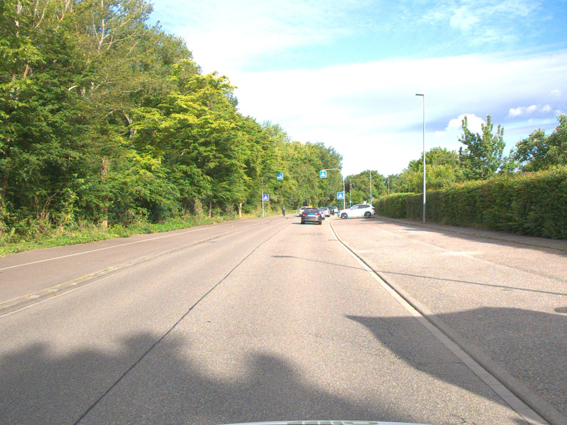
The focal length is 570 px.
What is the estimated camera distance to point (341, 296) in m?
10.2

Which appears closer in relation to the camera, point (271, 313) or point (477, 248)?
point (271, 313)

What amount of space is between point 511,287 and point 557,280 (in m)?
1.21

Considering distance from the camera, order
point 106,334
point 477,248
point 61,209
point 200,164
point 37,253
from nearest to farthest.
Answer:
point 106,334, point 477,248, point 37,253, point 61,209, point 200,164

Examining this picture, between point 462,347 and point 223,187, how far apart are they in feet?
170

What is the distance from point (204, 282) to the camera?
12276 millimetres

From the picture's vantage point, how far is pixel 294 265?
1509 cm

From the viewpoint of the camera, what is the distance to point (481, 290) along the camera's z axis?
9.86 metres

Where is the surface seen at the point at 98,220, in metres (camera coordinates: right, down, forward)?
(-10.02, 0.42, 31.33)

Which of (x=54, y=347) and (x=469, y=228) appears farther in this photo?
(x=469, y=228)

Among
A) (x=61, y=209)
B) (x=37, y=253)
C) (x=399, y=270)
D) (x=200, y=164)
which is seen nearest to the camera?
(x=399, y=270)

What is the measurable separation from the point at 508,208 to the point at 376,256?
9.72 metres

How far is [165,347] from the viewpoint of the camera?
667 centimetres

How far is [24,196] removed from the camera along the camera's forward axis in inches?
879

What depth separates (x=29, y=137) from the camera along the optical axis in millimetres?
20528

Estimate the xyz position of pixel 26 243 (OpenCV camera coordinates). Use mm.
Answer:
(-9678, 1097, 21866)

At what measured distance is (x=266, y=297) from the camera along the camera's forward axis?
10076mm

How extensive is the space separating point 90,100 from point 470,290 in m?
20.5

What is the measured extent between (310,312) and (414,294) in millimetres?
2455

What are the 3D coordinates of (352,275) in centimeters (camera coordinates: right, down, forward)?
(159, 137, 1312)

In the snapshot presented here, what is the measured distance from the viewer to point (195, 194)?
4609 cm

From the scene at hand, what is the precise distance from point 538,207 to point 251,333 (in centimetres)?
1650

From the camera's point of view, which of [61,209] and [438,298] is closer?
[438,298]
